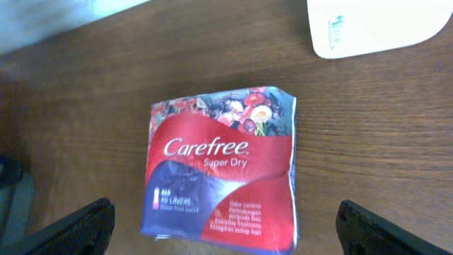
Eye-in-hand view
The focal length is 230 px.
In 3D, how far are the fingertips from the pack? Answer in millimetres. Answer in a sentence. The pack lies roughly 74 millimetres from the fingertips.
